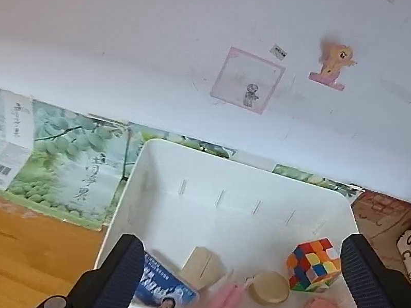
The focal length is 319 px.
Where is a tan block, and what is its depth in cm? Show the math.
Position in the image: (205, 265)
Endpoints: (188, 256), (215, 283)
Size in the image = √((215 − 188)² + (283 − 256)²) = 38 px
Real size ≈ 4.5 cm
Distance from the camera = focal length × real size ÷ size in the image = 319 × 4.5 ÷ 38 = 37.8 cm
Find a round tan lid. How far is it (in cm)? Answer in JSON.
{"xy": [269, 286], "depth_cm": 38.4}
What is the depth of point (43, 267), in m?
0.302
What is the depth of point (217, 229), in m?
0.451
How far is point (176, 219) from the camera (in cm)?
43.9
